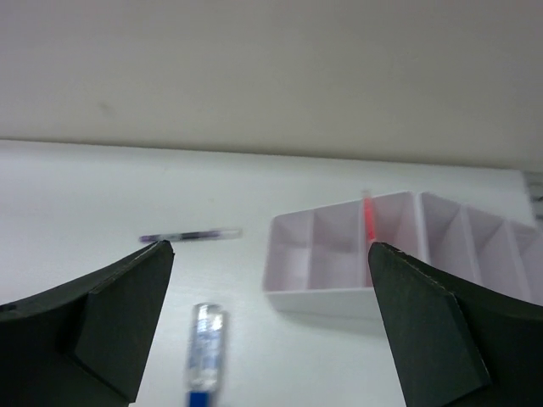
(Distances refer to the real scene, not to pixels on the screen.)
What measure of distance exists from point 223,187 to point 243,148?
76mm

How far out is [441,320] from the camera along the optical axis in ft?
0.279

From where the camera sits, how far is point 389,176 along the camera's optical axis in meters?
0.481

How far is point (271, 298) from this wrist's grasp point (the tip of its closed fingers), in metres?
0.243

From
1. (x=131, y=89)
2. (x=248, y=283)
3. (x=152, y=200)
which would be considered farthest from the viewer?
(x=152, y=200)

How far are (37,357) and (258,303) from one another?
0.354 metres

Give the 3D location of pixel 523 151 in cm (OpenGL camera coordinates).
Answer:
(34.2, 6.8, -44.4)

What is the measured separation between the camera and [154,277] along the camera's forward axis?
13.0 cm

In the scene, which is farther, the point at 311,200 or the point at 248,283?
the point at 311,200

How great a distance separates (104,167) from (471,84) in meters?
0.535

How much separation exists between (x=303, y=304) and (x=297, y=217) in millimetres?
96

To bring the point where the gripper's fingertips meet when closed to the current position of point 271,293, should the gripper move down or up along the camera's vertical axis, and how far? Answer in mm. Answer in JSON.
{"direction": "down", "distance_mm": 79}

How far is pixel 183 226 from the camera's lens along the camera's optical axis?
18.65 inches

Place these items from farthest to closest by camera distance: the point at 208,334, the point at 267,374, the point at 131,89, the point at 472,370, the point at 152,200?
the point at 152,200 > the point at 131,89 > the point at 208,334 > the point at 267,374 > the point at 472,370

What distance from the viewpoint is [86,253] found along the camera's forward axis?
1.531 feet

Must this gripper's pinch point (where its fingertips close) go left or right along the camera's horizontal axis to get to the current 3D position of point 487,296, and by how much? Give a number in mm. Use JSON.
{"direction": "right", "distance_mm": 55}

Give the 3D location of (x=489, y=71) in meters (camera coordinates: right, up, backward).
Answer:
(0.239, 0.141, -0.356)

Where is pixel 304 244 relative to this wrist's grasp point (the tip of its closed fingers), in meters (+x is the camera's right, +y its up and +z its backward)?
(0.044, -0.032, -0.264)

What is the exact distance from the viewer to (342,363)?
14.26 inches

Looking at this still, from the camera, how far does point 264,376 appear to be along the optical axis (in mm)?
363

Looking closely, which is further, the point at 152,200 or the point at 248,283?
the point at 152,200

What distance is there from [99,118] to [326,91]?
358 mm

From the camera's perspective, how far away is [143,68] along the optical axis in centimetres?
42.7

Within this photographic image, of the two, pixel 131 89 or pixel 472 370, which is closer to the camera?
pixel 472 370

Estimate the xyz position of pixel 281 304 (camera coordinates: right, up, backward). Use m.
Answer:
(0.015, -0.118, -0.385)

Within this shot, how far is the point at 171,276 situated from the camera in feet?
1.428

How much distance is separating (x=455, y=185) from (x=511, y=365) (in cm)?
45.8
